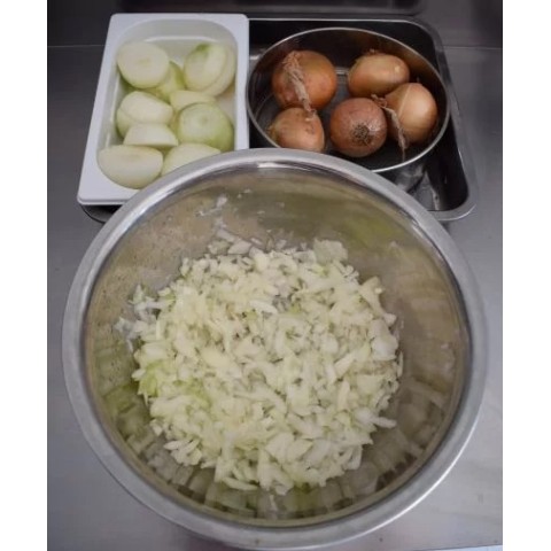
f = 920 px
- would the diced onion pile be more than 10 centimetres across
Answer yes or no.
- Yes
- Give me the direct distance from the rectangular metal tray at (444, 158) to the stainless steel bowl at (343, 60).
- Best guess: 20.3 centimetres.
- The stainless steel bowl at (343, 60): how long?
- It measures roughly 25.1 centimetres.
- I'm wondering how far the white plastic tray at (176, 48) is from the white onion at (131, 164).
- Estimated: 22.4 centimetres.
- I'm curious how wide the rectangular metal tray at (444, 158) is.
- That'd be about 46.9 centimetres.
